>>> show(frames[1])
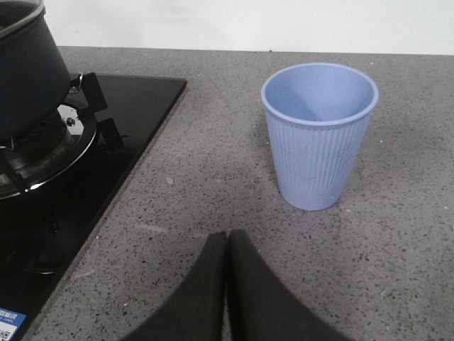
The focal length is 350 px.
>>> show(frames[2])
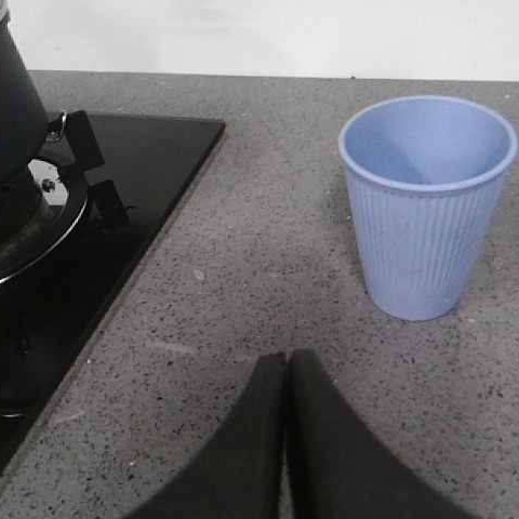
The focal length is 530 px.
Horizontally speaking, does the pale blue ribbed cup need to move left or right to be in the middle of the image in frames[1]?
left

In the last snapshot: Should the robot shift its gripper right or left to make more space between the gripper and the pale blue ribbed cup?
left

